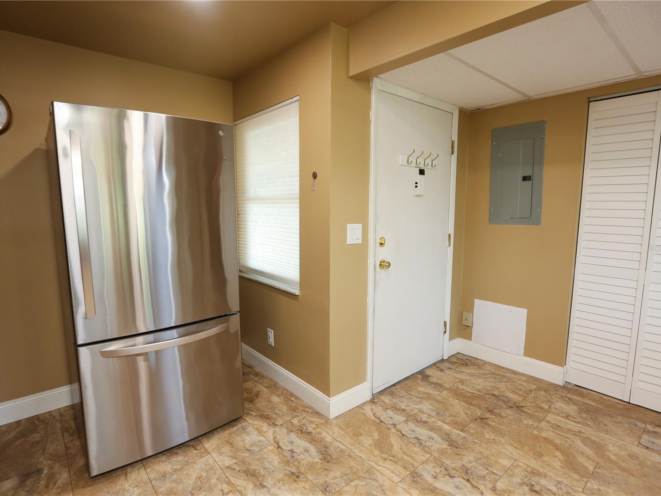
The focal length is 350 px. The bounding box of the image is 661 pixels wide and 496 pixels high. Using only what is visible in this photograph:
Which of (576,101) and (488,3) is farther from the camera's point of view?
(576,101)

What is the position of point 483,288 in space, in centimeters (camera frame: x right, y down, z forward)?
(132, 35, 308)

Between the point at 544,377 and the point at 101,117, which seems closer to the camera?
the point at 101,117

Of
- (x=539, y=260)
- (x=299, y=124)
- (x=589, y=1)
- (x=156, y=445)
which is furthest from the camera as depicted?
(x=539, y=260)

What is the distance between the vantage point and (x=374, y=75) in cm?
209

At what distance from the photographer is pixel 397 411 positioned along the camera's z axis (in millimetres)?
2324

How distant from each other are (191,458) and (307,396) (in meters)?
0.81

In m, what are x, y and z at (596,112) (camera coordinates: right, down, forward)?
(1.79, -0.92, 2.44)

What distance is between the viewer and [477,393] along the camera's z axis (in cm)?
256

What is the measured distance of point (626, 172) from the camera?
2.35 metres

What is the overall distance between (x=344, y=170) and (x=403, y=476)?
5.52 feet

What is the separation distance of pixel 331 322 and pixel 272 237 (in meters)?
0.87

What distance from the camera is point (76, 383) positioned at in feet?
5.99

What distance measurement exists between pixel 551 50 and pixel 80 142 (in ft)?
7.61

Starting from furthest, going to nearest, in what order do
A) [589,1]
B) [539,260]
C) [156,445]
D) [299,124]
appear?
1. [539,260]
2. [299,124]
3. [156,445]
4. [589,1]

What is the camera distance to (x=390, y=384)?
2.64 metres

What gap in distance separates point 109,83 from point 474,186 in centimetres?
293

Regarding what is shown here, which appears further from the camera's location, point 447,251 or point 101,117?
point 447,251

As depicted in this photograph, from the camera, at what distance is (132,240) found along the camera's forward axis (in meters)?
1.68

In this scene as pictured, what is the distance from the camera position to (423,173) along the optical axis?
266cm

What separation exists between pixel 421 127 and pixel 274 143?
108 cm

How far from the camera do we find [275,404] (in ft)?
7.88

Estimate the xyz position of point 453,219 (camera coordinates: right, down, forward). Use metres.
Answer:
(1.04, -0.24, 3.01)
